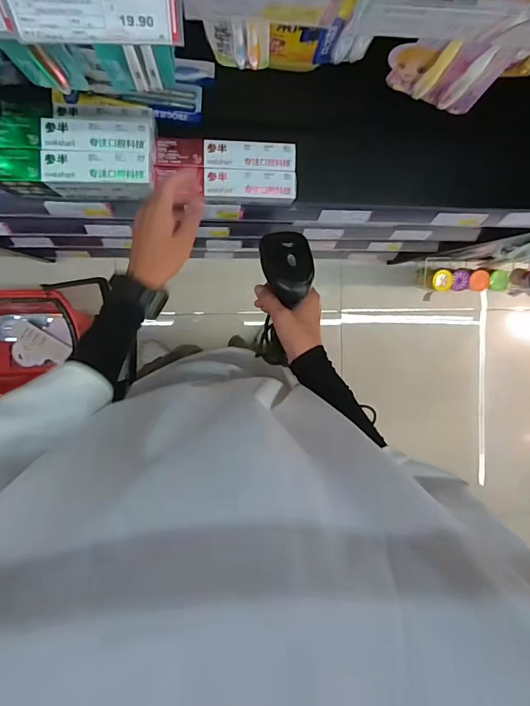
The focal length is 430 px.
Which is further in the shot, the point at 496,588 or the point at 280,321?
the point at 280,321

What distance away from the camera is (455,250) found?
119.0cm

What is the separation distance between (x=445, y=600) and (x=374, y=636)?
58 mm

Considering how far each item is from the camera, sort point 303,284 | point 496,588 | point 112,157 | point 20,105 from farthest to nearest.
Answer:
point 20,105 > point 112,157 > point 303,284 > point 496,588

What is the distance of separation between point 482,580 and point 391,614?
0.073m

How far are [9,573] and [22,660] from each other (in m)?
0.053

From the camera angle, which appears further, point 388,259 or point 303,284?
point 388,259

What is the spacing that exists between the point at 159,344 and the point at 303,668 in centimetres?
131.6

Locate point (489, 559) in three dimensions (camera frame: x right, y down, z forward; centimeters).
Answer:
(14.9, 13.5, 30.1)

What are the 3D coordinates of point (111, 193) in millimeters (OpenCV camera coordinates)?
(-241, -252, 644)

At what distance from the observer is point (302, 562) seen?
0.835ft

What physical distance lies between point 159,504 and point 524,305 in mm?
2144

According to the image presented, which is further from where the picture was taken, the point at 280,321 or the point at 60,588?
the point at 280,321

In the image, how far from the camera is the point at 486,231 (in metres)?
0.955

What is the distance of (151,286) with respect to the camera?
1.576ft

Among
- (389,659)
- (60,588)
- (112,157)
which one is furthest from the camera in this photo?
(112,157)

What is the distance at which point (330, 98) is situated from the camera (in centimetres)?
67.2

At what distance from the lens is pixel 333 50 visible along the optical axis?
1.484 ft

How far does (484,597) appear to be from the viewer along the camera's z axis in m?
0.267

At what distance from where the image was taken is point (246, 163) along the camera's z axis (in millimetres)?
653

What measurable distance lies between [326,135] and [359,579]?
682 millimetres

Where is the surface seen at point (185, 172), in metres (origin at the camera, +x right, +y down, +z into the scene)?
(-0.095, -0.218, 0.492)

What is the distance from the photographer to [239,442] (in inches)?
14.00
